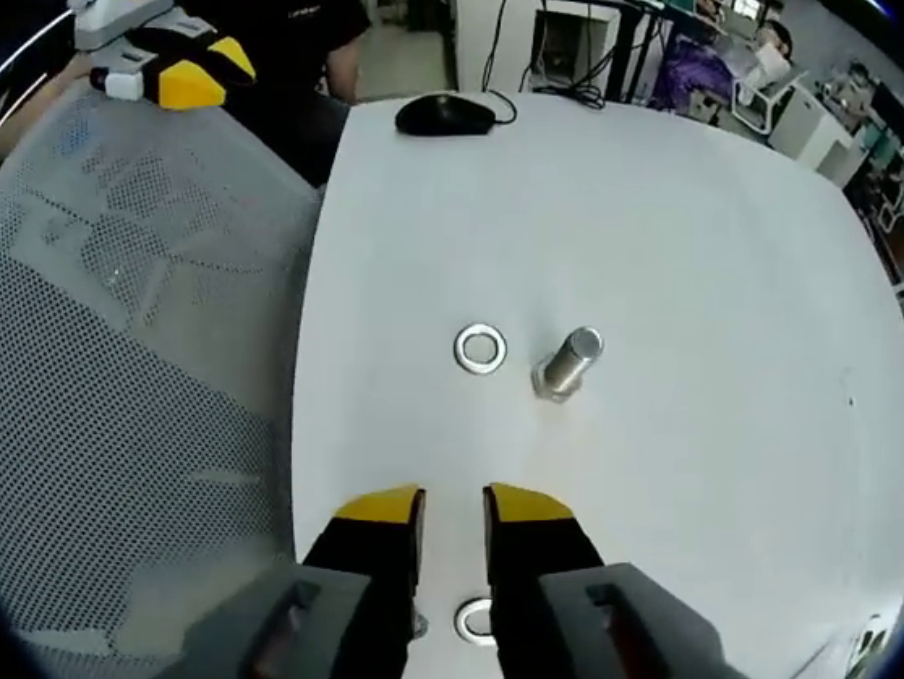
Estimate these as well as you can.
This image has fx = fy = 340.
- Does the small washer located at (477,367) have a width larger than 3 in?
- no
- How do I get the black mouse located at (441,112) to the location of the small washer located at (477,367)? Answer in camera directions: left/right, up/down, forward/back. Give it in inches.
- right by 0.9 in, down by 10.7 in, back by 3.7 in
